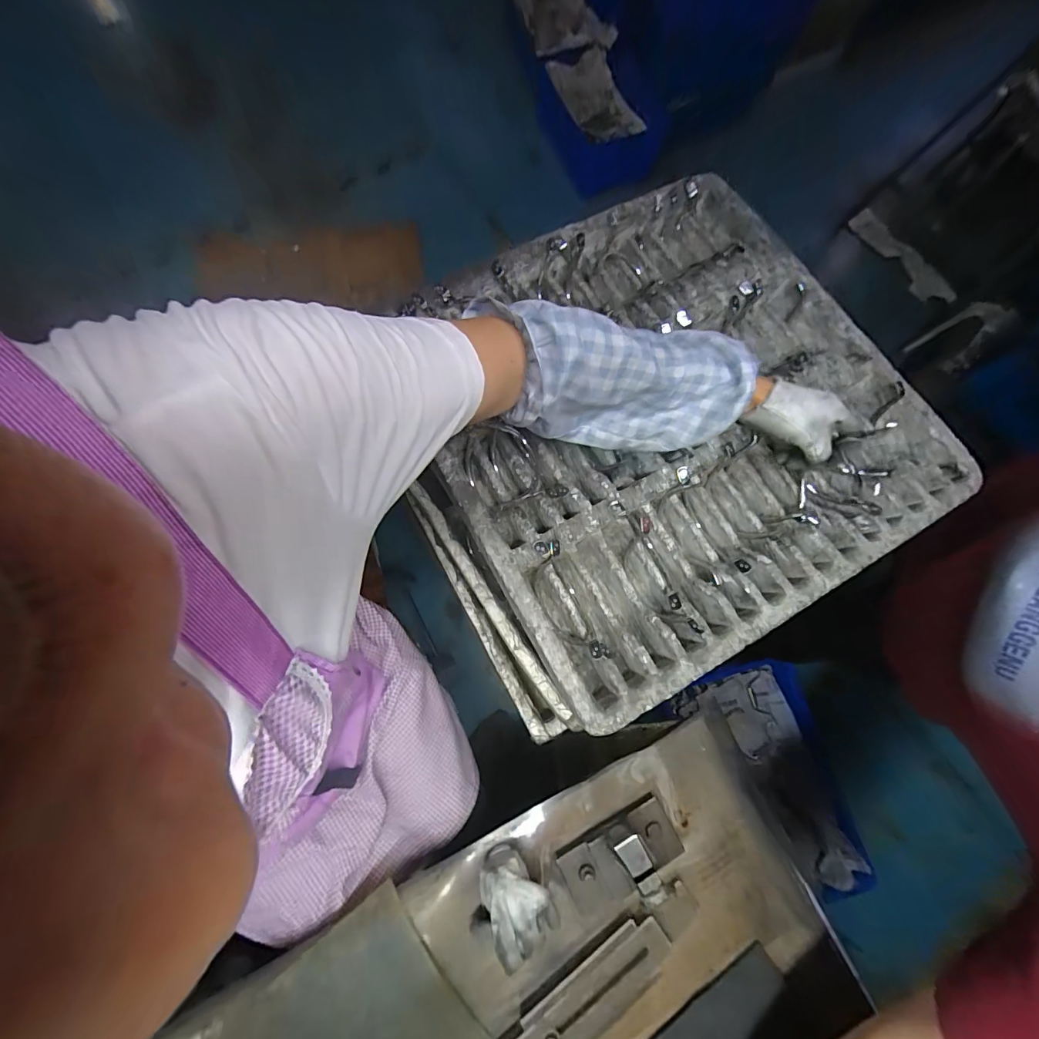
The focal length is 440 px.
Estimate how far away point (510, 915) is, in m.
0.429
